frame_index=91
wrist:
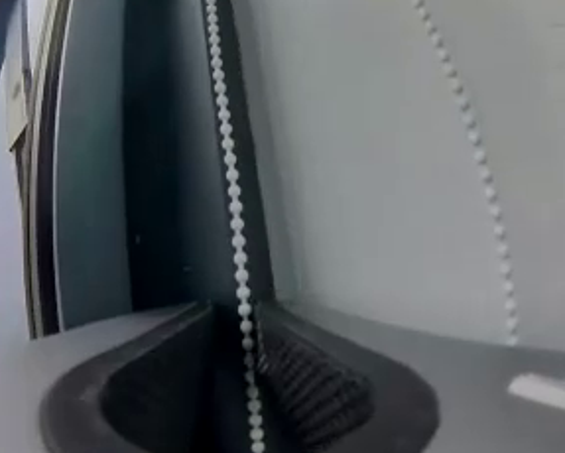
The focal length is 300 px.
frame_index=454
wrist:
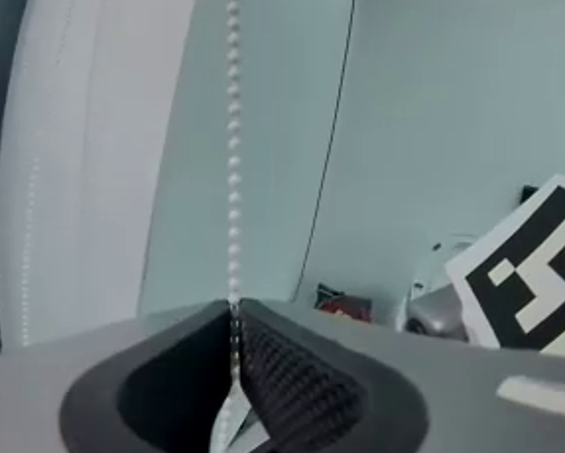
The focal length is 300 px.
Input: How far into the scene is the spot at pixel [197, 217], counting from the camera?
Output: 219 mm
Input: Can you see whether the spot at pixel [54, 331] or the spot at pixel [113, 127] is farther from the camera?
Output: the spot at pixel [54, 331]
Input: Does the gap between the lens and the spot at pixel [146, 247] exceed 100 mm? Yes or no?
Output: yes
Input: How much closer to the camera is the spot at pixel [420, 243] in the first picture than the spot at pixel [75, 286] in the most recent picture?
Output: 85 mm
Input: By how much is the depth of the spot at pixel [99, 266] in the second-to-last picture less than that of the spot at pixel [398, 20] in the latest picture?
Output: 1236 mm
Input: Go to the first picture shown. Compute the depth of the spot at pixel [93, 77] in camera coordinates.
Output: 100 mm
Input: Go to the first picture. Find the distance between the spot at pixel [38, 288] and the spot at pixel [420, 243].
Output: 162 mm
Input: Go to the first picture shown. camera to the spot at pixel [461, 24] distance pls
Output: 118 mm
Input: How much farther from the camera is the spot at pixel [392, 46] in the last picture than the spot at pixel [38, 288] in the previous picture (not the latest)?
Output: 1275 mm
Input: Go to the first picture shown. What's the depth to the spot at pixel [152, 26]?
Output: 112 mm
